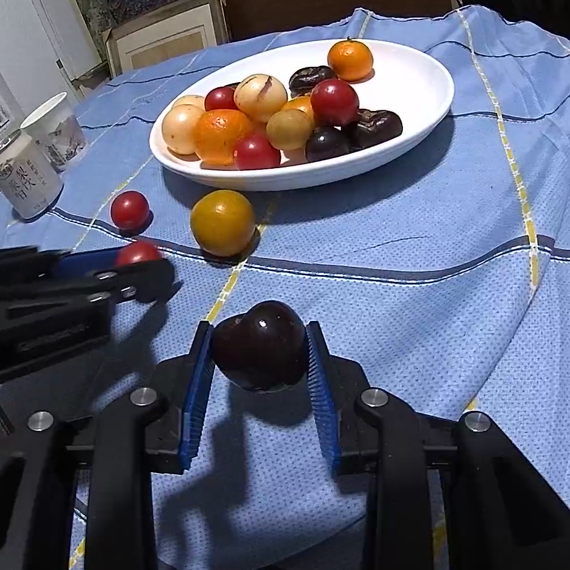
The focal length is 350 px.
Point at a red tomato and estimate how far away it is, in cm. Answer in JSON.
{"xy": [253, 153], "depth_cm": 21.4}
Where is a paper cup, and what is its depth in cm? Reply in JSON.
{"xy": [52, 124], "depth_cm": 34.5}
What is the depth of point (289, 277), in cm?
18.1
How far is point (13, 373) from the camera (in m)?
0.08
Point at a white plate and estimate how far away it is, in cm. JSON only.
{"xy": [410, 84], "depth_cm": 26.6}
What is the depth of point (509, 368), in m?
0.11
